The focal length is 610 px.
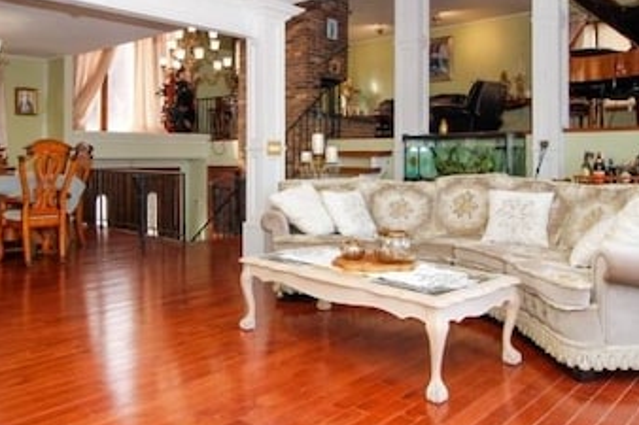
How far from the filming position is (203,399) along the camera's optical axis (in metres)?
2.74

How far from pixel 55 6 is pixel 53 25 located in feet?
3.39

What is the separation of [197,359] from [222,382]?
0.36 meters

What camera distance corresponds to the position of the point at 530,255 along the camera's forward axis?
3885mm

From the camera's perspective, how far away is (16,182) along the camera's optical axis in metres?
6.26

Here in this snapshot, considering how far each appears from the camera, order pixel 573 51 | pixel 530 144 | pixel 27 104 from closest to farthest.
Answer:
pixel 530 144
pixel 573 51
pixel 27 104

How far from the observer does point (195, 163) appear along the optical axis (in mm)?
10669

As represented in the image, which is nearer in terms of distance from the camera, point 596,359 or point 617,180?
point 596,359

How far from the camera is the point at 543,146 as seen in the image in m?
6.23

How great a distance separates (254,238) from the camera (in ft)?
20.6

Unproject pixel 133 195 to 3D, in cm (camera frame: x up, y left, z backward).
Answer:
(29, 301, -980)

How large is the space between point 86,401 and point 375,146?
19.1 ft

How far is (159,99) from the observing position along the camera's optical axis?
11101 mm

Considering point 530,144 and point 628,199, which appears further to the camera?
point 530,144

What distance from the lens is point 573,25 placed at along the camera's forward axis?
967 centimetres

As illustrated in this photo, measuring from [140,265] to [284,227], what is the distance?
1844mm

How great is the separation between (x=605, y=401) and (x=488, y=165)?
3741mm

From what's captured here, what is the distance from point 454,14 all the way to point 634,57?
14.2 ft

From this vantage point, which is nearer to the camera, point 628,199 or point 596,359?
point 596,359

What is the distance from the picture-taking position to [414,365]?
10.6 feet

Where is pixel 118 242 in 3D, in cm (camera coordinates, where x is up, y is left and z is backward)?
(-35, 243, -735)

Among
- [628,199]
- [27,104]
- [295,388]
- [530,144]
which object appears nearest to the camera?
[295,388]

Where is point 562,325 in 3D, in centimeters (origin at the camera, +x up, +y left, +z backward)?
(-55, -120, -316)
